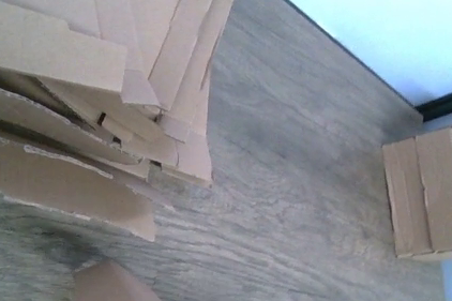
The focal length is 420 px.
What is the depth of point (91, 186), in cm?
29.5
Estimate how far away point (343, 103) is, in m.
0.629
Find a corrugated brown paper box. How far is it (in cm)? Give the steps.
Position in the image: (441, 219)
Opposite edges: (431, 132), (447, 257)
Size in pixels = √((447 − 431)² + (257 − 132)²) = 126 px
Actual size ≈ 18.5 cm
Distance from the camera = focal length × actual size / size in pixels = 420 × 18.5 / 126 = 61.7 cm
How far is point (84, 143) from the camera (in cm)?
26.7
